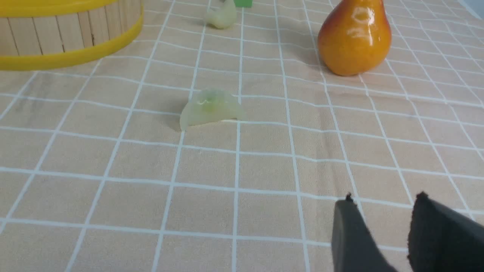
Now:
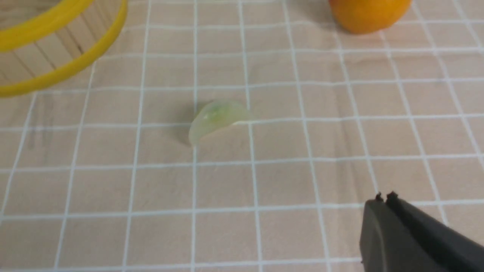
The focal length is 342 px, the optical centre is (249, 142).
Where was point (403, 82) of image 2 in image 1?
[379, 113]
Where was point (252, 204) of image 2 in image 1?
[233, 186]
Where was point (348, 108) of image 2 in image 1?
[330, 124]
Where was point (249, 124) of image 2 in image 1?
[238, 122]
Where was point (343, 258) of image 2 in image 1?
[320, 242]
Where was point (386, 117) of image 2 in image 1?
[364, 135]
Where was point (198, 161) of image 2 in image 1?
[184, 143]
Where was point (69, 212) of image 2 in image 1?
[40, 169]
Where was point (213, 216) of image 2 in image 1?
[191, 190]
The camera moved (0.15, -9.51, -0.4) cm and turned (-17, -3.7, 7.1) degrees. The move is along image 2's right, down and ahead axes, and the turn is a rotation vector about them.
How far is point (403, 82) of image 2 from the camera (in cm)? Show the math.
Match in image 1: (379, 113)
Lens distortion: small
Without the rotation = (379, 113) rotated by (17, 3.7, -7.1) degrees = (405, -17)
Disparity in y = -17 - 82 = -99 px
Pixels from centre = -17 - 142 = -159 px
Depth = (focal length · move down - pixels from centre · move ahead) / disparity = (342 · (-9.51) - (-159) · (-0.4)) / (-99) = (-3252.42 - 63.6) / (-99) = -3316.02 / (-99) = 33.5 cm
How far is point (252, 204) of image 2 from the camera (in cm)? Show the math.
Match in image 1: (233, 186)
Lens distortion: small
Without the rotation = (233, 186) rotated by (17, 3.7, -7.1) degrees = (254, 84)
Disparity in y = 84 - 204 = -120 px
Pixels from centre = 84 - 142 = -58 px
Depth = (focal length · move down - pixels from centre · move ahead) / disparity = (342 · (-9.51) - (-58) · (-0.4)) / (-120) = (-3252.42 - 23.2) / (-120) = -3275.62 / (-120) = 27.3 cm
